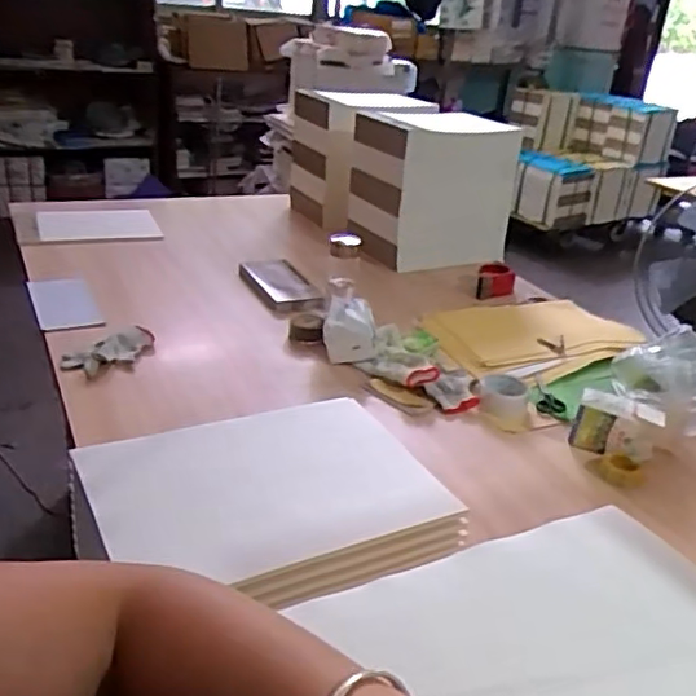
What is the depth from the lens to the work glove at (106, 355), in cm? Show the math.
Edges: (60, 369), (154, 337)
Real size across the view ≈ 18.8 cm
Size in pixels = √((154 − 60)² + (369 − 337)²) = 99 px
Focal length ≈ 730 px
Depth = focal length × real size ÷ size in pixels = 730 × 18.8 ÷ 99 = 138.6 cm
